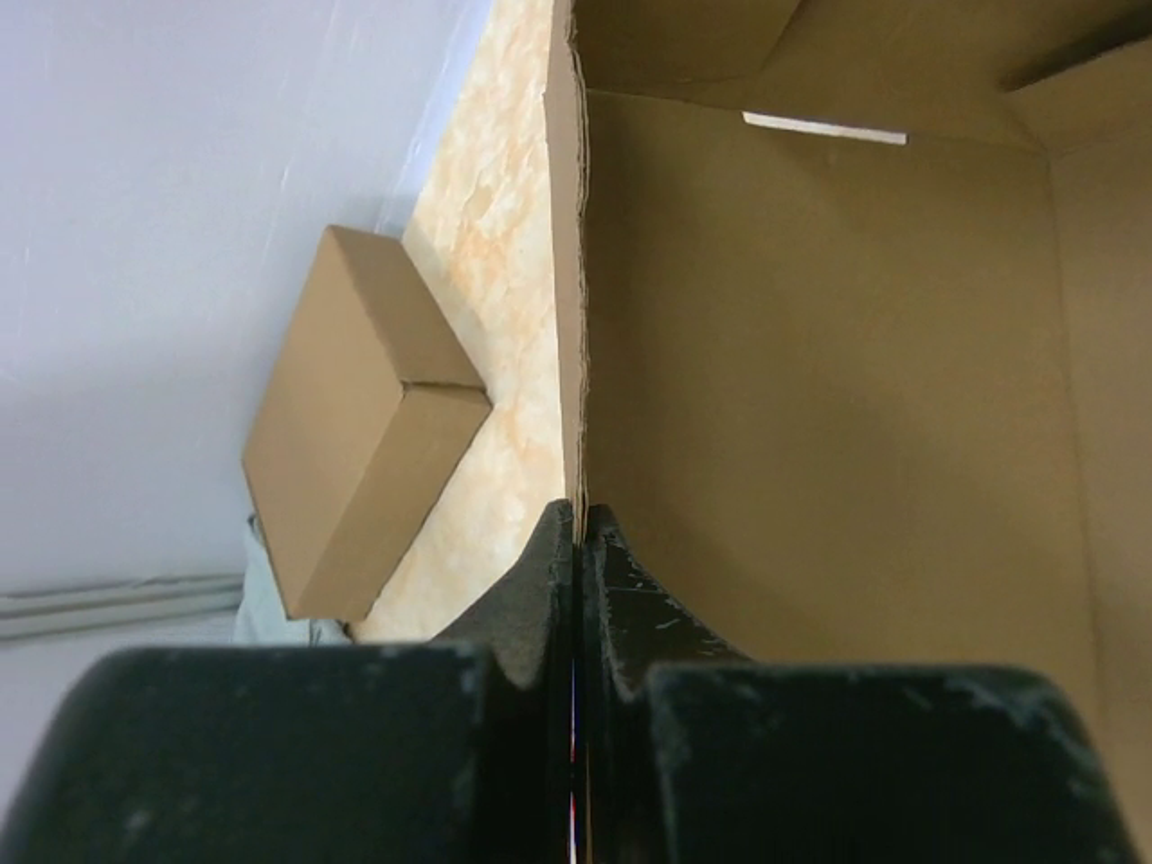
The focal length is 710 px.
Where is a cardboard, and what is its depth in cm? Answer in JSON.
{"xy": [373, 405], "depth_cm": 46.9}
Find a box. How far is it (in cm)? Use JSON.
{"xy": [866, 422], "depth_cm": 20.3}
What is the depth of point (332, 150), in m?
0.534
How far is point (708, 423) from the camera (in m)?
0.192
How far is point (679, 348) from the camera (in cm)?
19.2
